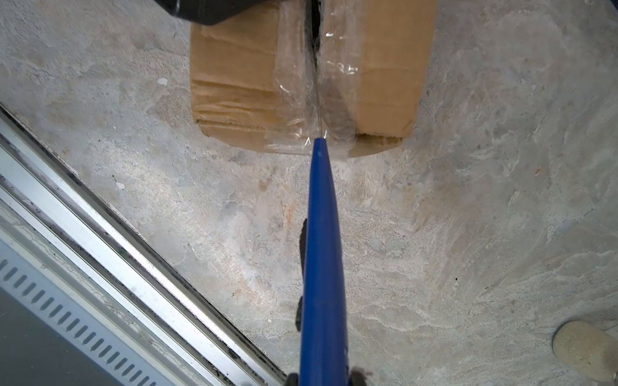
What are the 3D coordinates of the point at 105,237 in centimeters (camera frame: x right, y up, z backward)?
(-22.2, -4.7, -31.0)

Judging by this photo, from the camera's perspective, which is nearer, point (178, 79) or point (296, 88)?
point (296, 88)

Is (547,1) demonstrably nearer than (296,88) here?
No

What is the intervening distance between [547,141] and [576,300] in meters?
0.220

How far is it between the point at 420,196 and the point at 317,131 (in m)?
0.215

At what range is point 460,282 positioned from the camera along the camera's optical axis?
0.350 meters

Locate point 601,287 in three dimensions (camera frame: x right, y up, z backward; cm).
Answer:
(42.1, -12.6, -37.1)

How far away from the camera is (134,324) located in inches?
12.34

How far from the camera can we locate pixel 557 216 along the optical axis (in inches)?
14.00

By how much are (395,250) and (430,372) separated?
18.0 centimetres

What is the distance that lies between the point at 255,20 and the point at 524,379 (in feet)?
1.752

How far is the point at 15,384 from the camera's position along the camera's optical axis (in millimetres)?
304

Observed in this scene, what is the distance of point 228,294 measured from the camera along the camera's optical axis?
325mm

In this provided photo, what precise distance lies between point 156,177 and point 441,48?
33.7 cm

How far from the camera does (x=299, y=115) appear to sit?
6.68 inches

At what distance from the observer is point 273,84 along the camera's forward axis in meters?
0.169

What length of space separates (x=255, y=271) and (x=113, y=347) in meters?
0.181

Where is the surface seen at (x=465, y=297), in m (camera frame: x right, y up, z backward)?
(0.210, -0.132, -0.353)

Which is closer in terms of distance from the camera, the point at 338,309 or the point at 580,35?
the point at 338,309

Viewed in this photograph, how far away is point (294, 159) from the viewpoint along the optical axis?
0.320 m

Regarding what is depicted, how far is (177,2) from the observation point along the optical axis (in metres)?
0.125

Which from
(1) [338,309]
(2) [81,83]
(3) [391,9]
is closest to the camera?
(1) [338,309]

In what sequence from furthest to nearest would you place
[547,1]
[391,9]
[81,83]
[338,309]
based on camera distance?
[547,1]
[81,83]
[391,9]
[338,309]
